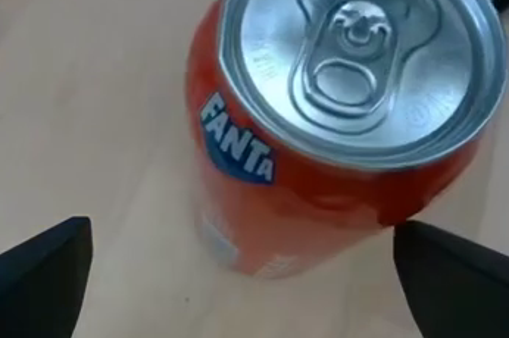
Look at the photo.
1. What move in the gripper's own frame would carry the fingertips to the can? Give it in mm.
It's 16 mm right, 39 mm up and 13 mm back.
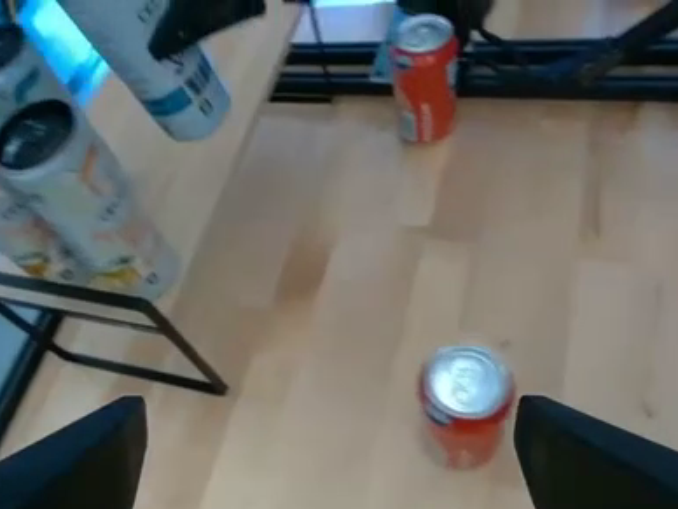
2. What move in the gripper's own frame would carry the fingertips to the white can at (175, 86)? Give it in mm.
It's 75 mm left, 73 mm up and 302 mm forward.
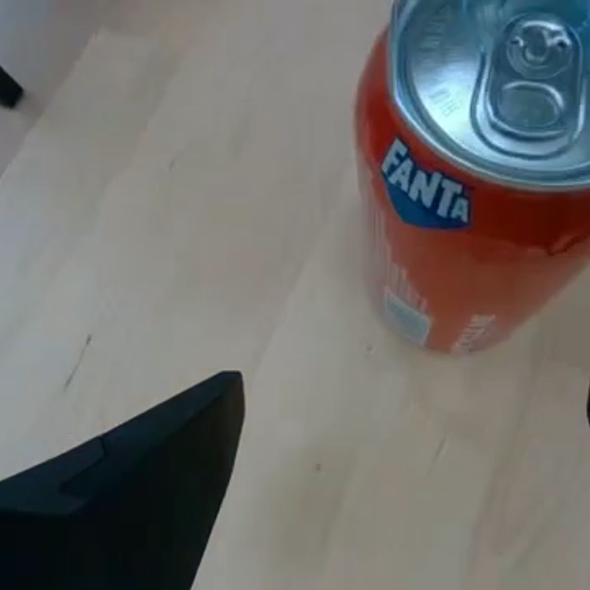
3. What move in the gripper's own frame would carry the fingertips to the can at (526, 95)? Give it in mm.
It's 19 mm right, 57 mm up and 3 mm forward.
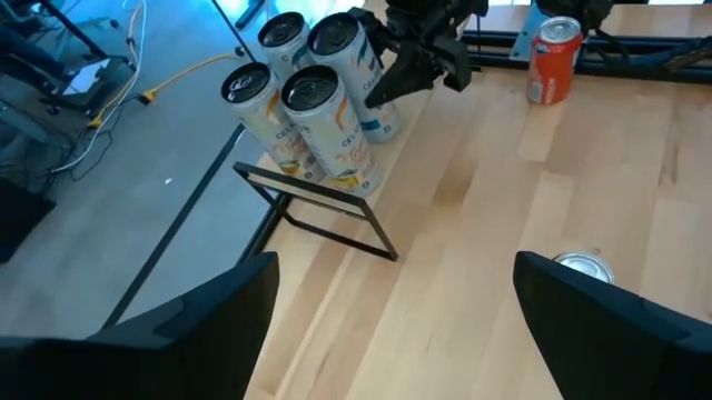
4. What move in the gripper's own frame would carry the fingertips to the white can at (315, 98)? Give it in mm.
It's 49 mm left, 35 mm up and 226 mm forward.
